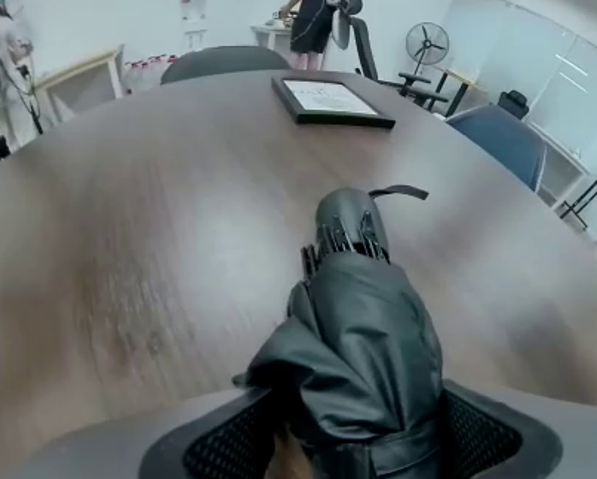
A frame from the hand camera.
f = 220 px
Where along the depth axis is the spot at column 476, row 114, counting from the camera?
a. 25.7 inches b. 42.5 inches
a
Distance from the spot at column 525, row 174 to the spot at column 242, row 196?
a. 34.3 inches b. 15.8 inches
a
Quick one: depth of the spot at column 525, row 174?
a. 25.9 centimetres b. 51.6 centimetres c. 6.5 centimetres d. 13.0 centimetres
b
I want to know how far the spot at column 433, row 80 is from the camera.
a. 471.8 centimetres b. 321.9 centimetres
b
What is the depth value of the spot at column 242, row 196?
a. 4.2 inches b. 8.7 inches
b
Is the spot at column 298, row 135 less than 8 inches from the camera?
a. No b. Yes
a
